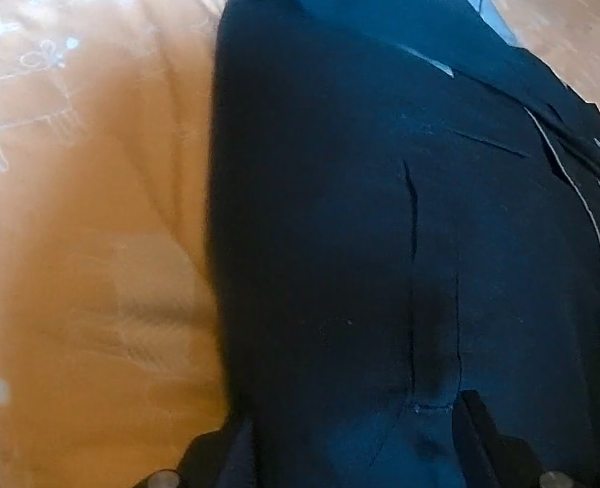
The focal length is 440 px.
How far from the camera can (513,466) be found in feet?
0.24

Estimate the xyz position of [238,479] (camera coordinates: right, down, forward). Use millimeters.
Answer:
(-15, 50, 86)

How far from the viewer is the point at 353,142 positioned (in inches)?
7.01

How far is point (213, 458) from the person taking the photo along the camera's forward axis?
0.272 ft

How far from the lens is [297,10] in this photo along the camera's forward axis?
22.9 centimetres

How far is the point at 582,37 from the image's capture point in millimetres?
803

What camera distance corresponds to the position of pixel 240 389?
0.12 metres

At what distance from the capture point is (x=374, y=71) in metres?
0.22

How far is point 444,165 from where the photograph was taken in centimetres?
19.8

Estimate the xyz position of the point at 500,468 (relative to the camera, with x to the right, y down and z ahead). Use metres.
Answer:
(0.038, 0.044, 0.072)

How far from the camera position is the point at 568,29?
2.556ft

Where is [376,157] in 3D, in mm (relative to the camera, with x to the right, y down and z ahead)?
(31, -36, 179)
